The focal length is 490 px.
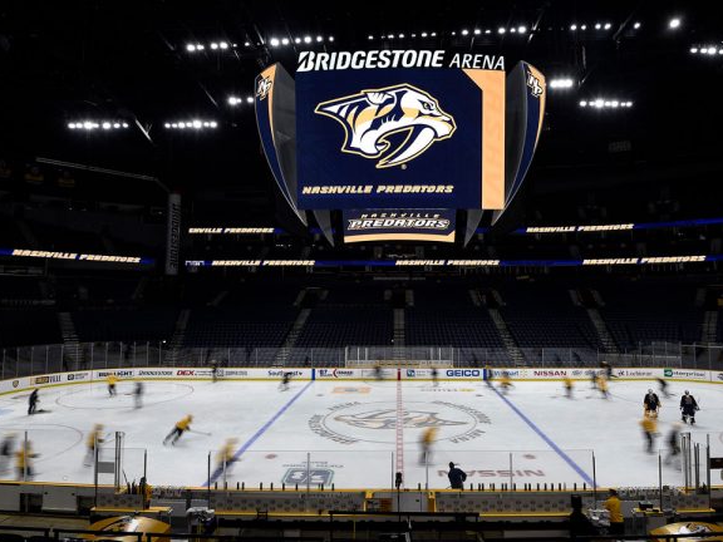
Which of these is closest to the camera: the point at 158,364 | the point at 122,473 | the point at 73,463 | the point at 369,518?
the point at 369,518

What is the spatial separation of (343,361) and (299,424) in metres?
13.1

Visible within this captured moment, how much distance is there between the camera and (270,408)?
24.2 metres

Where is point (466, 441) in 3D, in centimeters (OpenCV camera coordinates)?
(378, 609, 1750)

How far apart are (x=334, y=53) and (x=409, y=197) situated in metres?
6.18

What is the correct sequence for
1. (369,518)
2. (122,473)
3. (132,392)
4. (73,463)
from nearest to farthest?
1. (369,518)
2. (122,473)
3. (73,463)
4. (132,392)

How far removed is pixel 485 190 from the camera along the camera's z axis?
62.9 feet

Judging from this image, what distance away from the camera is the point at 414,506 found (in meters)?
9.67

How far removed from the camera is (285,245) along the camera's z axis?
52808 millimetres

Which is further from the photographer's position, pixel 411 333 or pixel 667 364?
pixel 411 333

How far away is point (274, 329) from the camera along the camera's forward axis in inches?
1635

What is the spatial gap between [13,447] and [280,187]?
12.1 metres

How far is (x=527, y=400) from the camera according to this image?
25.3 metres

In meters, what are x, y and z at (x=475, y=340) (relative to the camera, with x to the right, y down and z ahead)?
(8.88, 5.41, 37.91)

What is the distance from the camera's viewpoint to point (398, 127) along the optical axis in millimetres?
18897

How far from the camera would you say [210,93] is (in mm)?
31654

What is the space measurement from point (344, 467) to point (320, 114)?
41.8 feet

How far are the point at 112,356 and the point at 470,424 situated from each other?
24.9m

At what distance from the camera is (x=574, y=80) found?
85.9ft

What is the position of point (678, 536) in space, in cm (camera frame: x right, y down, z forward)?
(348, 291, 519)

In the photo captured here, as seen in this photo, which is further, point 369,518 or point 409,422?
point 409,422

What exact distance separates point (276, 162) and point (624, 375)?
26052 millimetres
